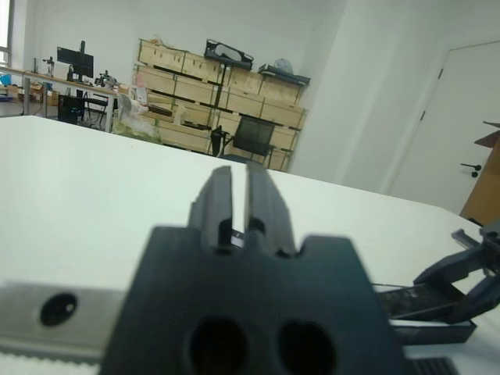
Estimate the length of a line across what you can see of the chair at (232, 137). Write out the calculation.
Real size ≈ 76.7 cm
Edges: (211, 134), (269, 144)
Apparent size = √((269 - 211)² + (144 - 134)²) = 59 px
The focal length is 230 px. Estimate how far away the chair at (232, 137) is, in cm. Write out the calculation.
Distance from the camera = focal length × real size / apparent size = 230 × 76.7 / 59 = 299.0 cm
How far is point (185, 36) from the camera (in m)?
3.285
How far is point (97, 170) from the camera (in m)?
0.387
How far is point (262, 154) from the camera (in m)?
3.077
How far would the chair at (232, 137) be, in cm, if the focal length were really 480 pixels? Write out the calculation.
Distance from the camera = focal length × real size / apparent size = 480 × 76.7 / 59 = 624.0 cm
